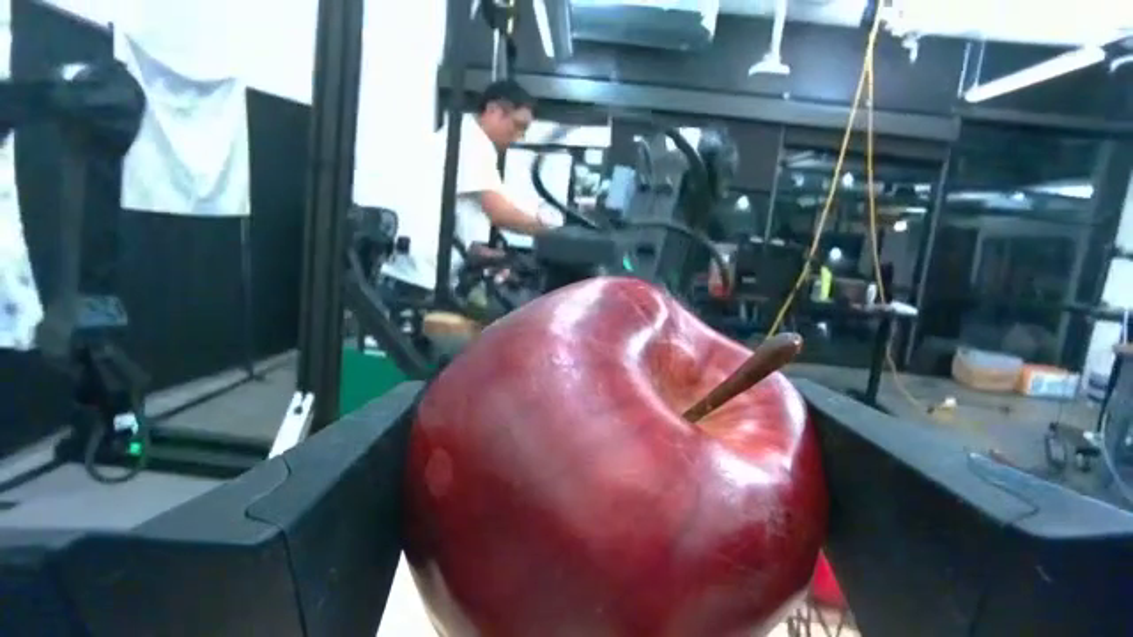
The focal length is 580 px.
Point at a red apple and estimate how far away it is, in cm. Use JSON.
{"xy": [615, 521], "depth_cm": 7.0}
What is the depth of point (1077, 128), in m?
4.276
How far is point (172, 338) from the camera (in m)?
3.018
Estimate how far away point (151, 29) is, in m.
2.647
